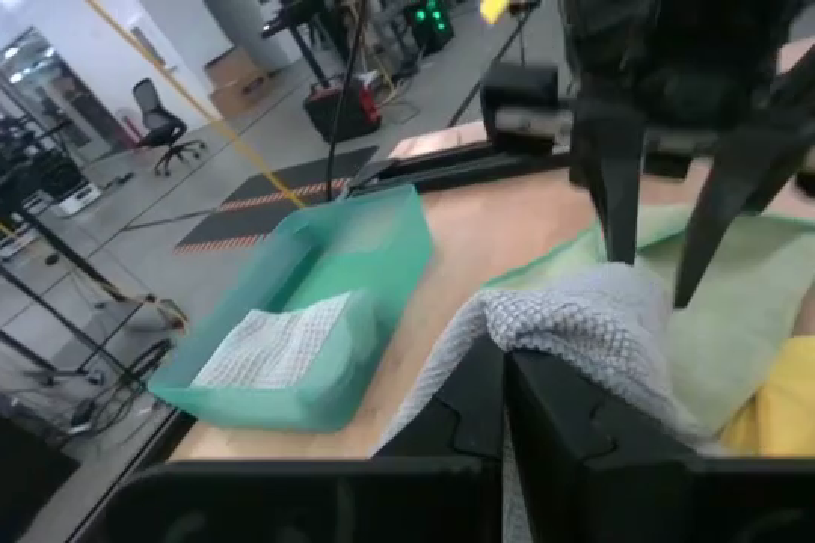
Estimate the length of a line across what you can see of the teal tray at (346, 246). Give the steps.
Actual size ≈ 26.8 cm
Edges: (228, 426), (417, 196)
Size in the image = sqrt((417 - 228)^2 + (426 - 196)^2) = 298 px
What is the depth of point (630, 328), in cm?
10.0
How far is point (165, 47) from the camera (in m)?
5.166
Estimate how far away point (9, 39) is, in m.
4.764
